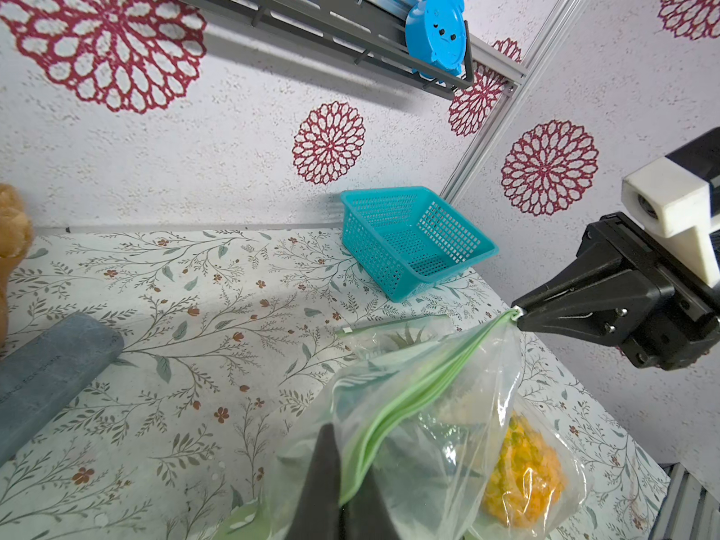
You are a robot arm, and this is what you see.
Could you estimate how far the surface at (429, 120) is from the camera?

~69.3 centimetres

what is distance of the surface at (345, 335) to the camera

~50.2 centimetres

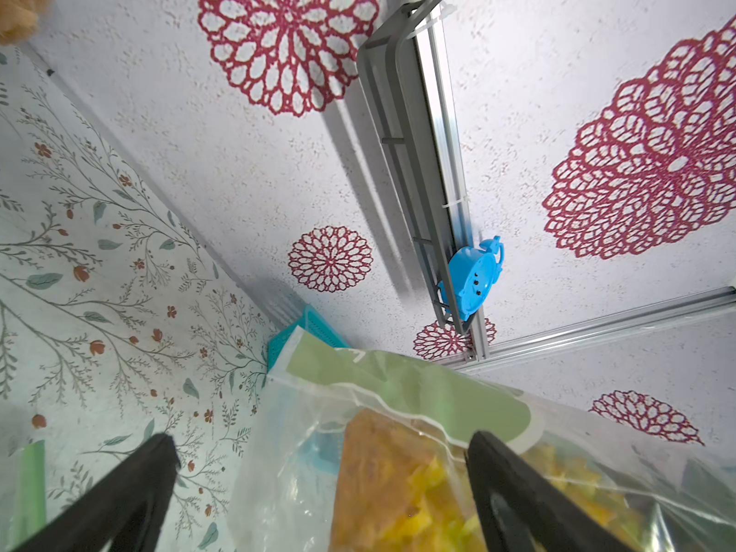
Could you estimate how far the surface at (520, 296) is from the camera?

~71.0 centimetres

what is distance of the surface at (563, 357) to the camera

~81.8 centimetres

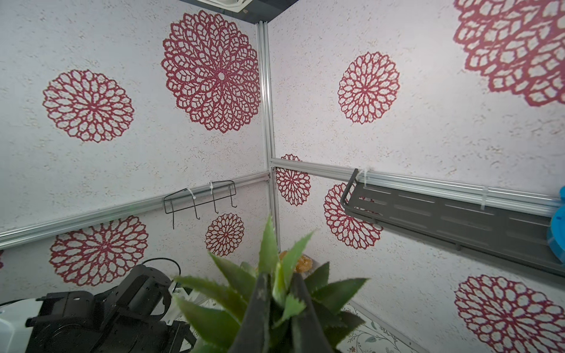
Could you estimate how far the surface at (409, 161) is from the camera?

~49.2 centimetres

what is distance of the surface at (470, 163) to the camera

~40.8 centimetres

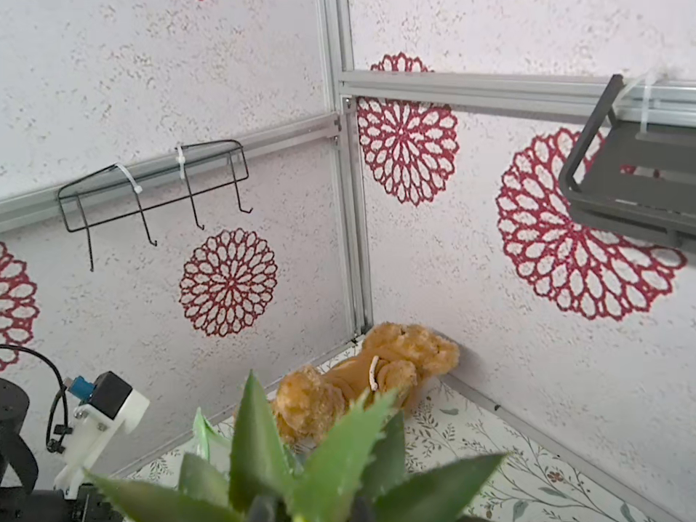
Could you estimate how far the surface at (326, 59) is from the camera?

~76.5 centimetres

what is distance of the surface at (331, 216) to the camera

~86.8 centimetres

